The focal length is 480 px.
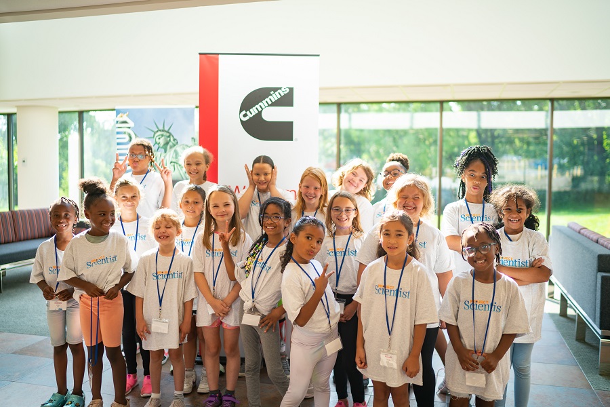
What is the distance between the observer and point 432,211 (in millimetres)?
3041

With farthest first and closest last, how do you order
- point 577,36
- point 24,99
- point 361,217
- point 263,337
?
point 24,99 → point 577,36 → point 361,217 → point 263,337

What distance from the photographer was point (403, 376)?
97.3 inches

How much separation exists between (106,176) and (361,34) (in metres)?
6.54

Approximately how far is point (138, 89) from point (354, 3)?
360cm

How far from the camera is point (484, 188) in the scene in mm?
3100

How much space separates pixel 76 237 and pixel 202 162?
3.62 ft

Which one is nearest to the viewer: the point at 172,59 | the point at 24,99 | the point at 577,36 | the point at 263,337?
the point at 263,337

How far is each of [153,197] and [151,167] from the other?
0.31 m

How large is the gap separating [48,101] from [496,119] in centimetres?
799

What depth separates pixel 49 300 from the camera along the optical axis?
3.09m

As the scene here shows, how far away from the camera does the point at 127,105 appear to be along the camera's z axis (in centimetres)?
888

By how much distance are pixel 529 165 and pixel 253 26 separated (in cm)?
498

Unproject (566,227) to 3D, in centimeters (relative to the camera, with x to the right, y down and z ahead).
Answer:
(323, 30, 588)

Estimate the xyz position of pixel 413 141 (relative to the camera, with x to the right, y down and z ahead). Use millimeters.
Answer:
(1901, -1091, 8367)

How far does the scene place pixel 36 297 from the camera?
615 cm

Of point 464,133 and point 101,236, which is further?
point 464,133

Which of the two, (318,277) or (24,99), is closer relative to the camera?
(318,277)

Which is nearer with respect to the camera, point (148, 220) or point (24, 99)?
point (148, 220)

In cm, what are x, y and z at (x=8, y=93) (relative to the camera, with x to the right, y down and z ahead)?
(-531, -196, 852)

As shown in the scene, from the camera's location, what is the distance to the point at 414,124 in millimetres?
8344

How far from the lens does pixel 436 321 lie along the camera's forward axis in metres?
2.46

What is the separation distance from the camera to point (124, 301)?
3.46 m
